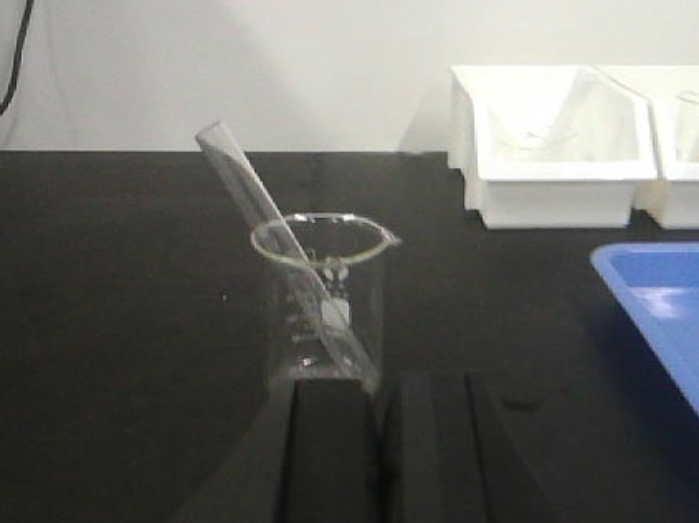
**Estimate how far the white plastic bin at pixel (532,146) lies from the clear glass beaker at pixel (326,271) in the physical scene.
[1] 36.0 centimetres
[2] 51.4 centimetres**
[2]

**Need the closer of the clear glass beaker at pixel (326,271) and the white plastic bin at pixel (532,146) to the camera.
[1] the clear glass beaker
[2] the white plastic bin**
[1]

